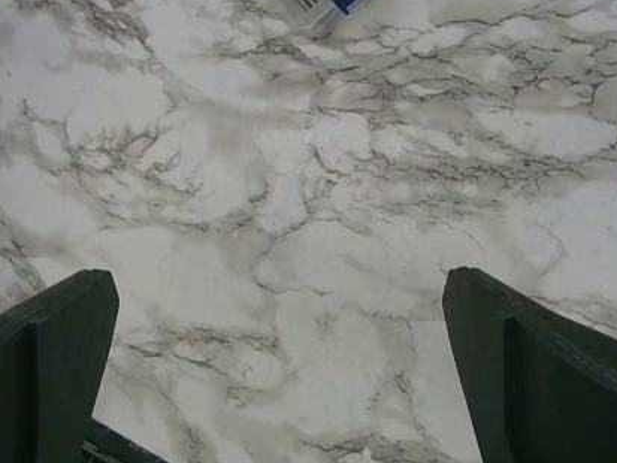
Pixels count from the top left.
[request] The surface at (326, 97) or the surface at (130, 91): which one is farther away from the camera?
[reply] The surface at (130, 91)
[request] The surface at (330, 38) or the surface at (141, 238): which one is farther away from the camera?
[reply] The surface at (141, 238)
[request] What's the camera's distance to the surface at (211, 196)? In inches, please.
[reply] Roughly 16.4 in
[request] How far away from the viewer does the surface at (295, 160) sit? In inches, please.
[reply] Roughly 15.4 in
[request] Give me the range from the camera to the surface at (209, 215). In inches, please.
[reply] Roughly 16.4 in
